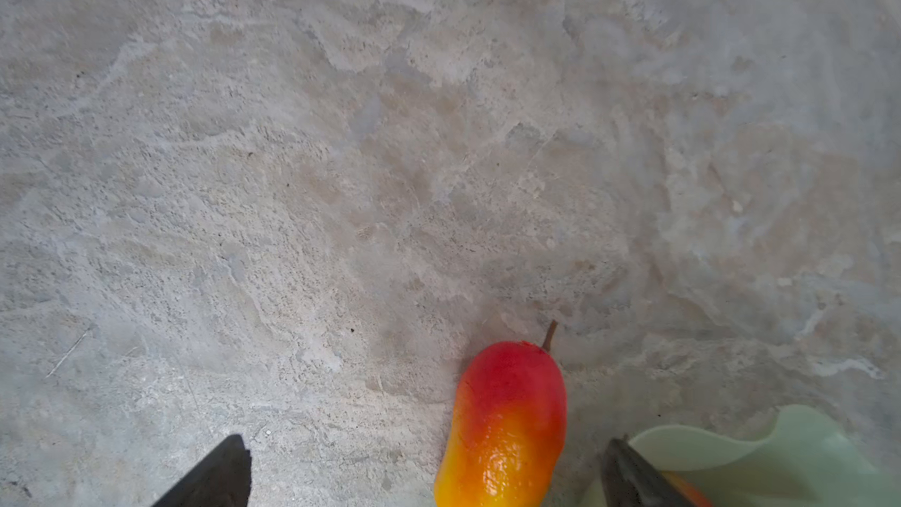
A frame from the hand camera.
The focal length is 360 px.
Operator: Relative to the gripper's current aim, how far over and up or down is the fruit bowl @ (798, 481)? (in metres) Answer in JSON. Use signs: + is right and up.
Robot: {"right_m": 0.169, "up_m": -0.081}
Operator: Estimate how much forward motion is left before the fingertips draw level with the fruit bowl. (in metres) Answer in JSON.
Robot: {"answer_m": 0.043}
